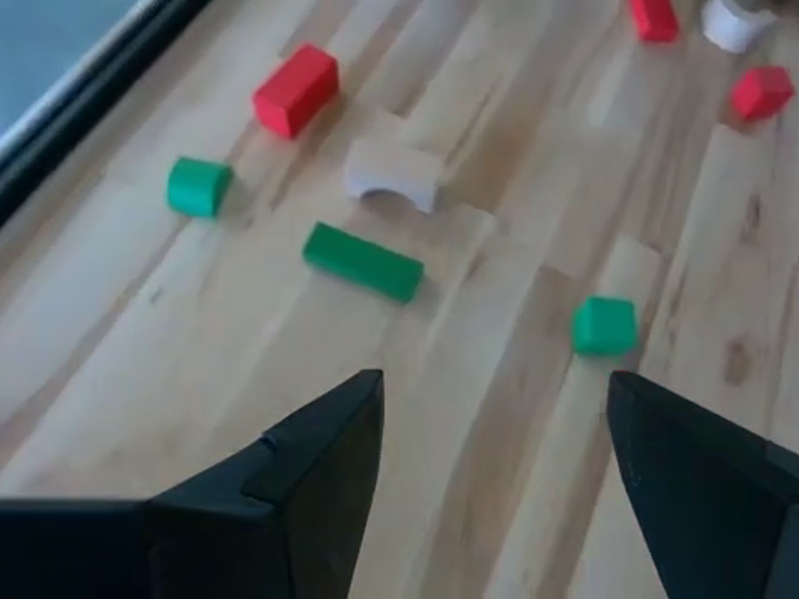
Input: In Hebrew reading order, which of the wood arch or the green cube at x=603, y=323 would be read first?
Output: The green cube.
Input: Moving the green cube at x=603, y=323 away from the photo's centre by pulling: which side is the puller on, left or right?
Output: Right.
